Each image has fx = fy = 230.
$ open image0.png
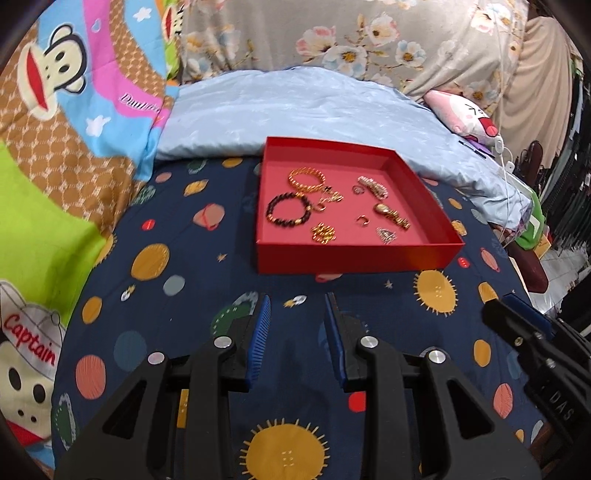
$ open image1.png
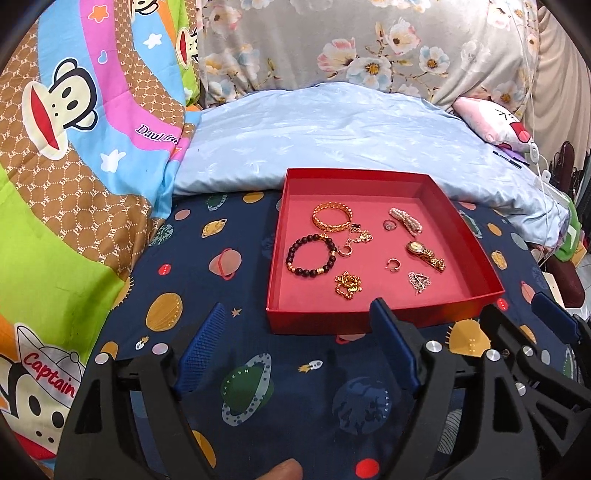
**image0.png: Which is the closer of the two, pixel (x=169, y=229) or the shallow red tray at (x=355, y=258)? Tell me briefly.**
It looks like the shallow red tray at (x=355, y=258) is nearer.

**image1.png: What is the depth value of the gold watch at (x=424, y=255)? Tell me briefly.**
The gold watch at (x=424, y=255) sits about 252 mm away.

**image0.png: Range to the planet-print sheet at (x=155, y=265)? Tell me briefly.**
I'd estimate 218 mm.

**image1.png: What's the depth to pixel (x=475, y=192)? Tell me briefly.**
339 mm or so.

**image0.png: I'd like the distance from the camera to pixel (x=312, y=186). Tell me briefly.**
Maybe 327 mm.

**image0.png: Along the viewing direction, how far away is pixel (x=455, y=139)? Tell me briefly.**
670 mm from the camera.

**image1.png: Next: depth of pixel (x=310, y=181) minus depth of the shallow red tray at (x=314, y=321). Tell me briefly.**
Roughly 172 mm farther from the camera.

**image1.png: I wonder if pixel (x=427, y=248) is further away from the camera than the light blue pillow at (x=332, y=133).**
no

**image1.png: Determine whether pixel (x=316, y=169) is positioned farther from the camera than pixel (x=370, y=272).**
yes

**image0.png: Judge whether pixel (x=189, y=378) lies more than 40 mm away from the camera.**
yes

